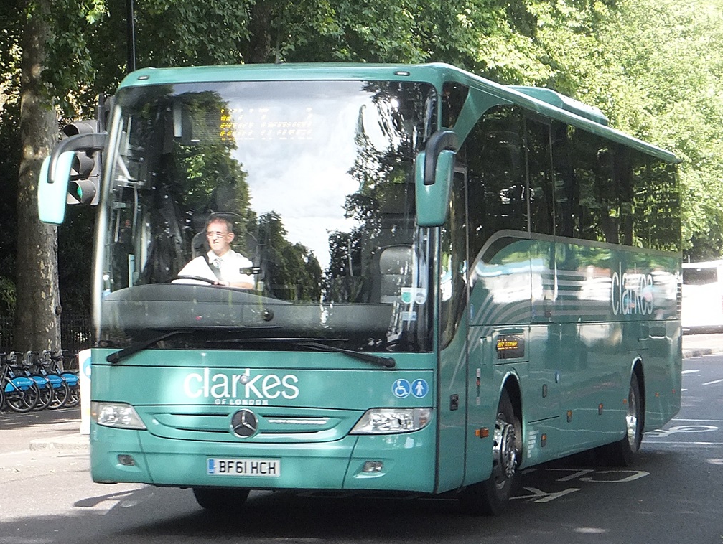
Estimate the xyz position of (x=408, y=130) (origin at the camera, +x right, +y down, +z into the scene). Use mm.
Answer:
(316, -941, 9574)

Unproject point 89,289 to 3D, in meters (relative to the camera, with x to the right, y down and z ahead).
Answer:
(-7.00, 0.45, 36.85)

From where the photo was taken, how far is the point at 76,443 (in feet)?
55.7

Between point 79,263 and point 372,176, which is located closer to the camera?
point 372,176

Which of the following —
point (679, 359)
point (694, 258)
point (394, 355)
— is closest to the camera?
point (394, 355)

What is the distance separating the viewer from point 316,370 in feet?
30.8

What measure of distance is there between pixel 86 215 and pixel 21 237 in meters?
9.01

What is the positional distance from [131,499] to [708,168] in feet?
165

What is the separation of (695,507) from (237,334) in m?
4.15

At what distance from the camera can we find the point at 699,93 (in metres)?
59.6

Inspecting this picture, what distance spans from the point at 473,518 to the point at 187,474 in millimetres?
2351

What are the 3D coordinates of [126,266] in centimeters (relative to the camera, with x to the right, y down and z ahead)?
(-160, -4, 974)

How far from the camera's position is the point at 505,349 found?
10830mm

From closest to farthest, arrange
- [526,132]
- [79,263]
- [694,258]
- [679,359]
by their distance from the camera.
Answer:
[526,132], [679,359], [79,263], [694,258]

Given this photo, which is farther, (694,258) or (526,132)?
(694,258)

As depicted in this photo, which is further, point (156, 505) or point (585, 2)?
point (585, 2)

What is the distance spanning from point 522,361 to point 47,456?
24.2 ft

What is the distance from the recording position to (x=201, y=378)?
31.4ft

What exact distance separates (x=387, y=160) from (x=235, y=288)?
1.31 metres

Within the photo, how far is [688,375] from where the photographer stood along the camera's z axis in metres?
32.4

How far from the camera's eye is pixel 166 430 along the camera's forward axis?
9.62m

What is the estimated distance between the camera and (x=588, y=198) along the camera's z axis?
13.2 m

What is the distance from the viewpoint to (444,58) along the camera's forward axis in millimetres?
34805
